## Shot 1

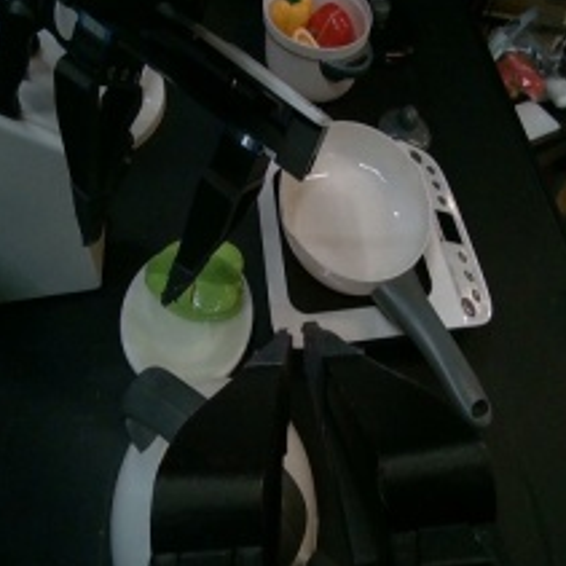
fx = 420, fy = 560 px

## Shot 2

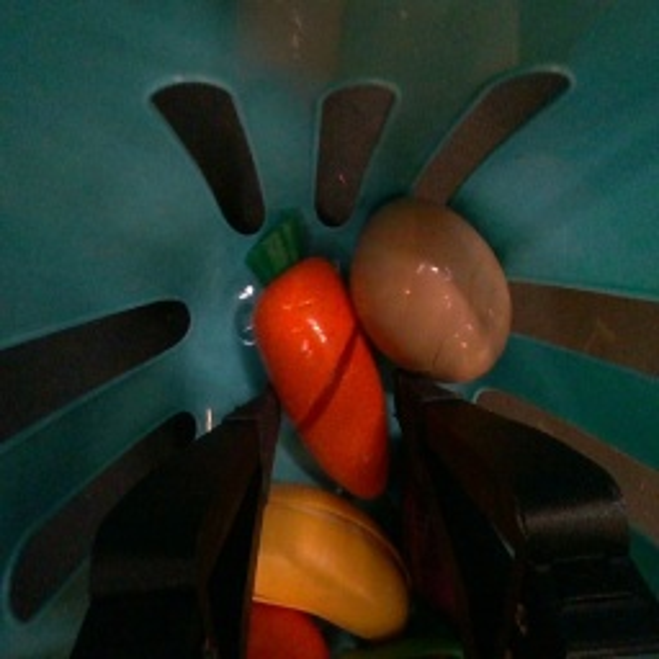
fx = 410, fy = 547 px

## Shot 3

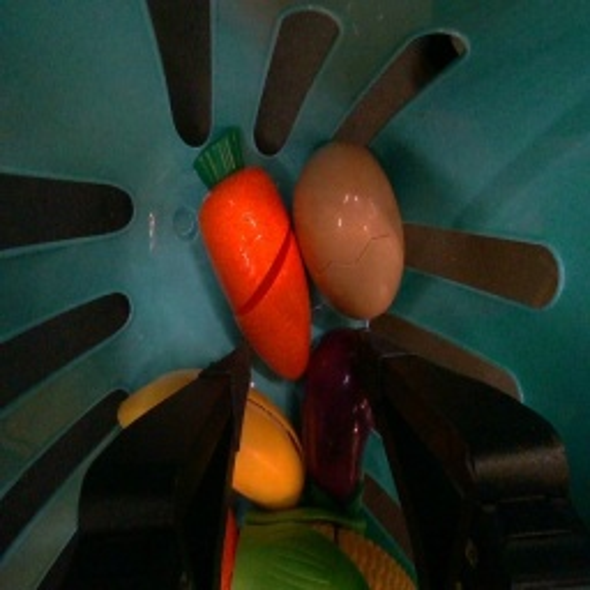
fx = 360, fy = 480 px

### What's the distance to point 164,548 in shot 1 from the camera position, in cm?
7.0 cm.

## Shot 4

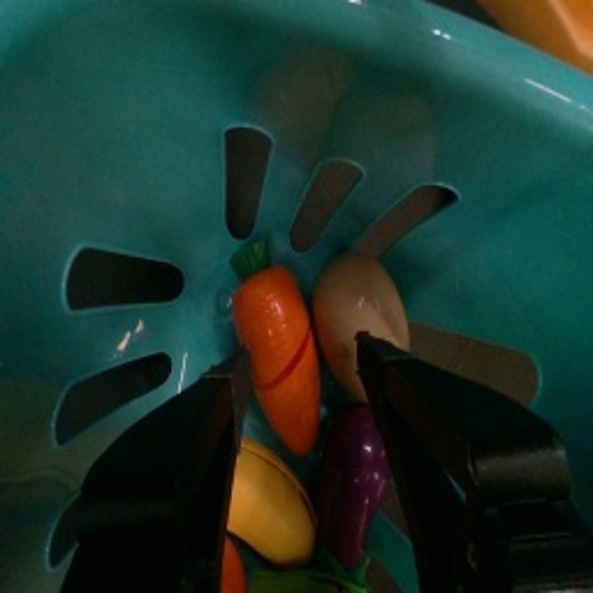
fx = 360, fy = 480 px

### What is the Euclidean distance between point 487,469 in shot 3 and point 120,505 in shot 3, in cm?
7.2 cm.

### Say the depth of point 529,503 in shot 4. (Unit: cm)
7.2 cm.

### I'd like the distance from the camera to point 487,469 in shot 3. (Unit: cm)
7.1 cm.

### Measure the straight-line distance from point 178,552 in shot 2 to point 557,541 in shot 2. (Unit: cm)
6.7 cm.

